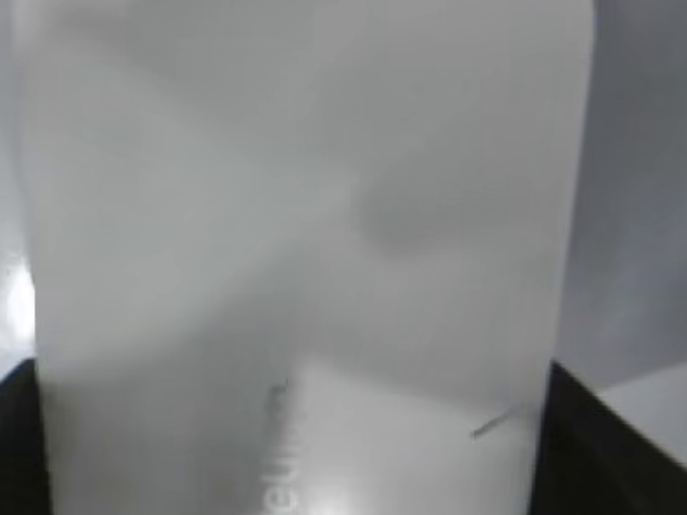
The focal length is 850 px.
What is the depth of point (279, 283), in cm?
9.6
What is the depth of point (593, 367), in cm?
13.5
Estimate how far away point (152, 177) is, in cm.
9.4
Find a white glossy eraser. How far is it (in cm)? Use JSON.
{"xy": [304, 103], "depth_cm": 9.1}
